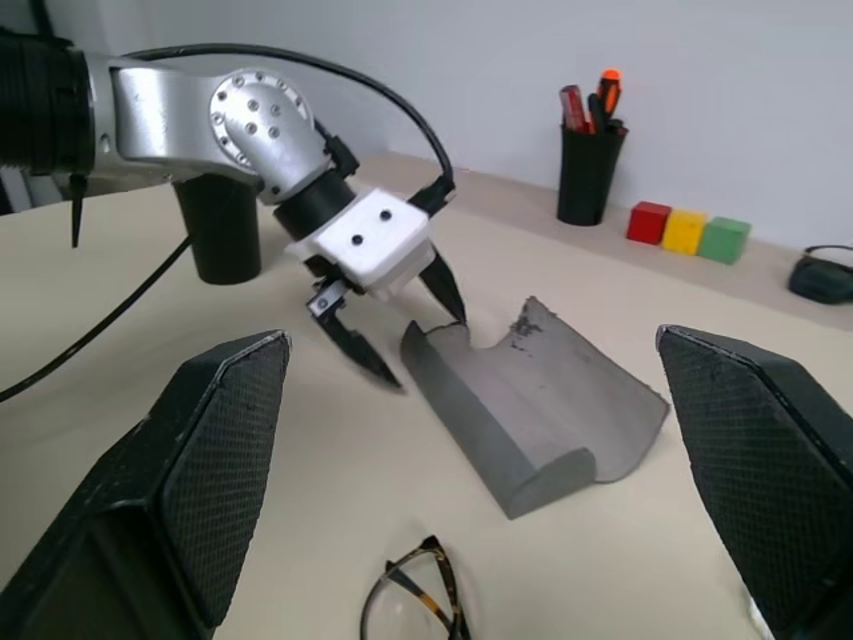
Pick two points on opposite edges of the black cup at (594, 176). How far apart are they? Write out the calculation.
True size ≈ 6.3 cm
Edges: (561, 175), (612, 178)
Size in pixels = √((612 - 561)² + (178 - 175)²) = 51 px
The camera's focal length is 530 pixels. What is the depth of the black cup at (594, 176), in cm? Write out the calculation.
Depth = focal length × true size / size in pixels = 530 × 6.3 / 51 = 65.5 cm
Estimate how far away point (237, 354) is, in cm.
8.0
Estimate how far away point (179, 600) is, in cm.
6.2
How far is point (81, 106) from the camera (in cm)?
24.2
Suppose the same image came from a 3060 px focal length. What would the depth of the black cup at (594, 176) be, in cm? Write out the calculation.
Depth = focal length × true size / size in pixels = 3060 × 6.3 / 51 = 378.0 cm
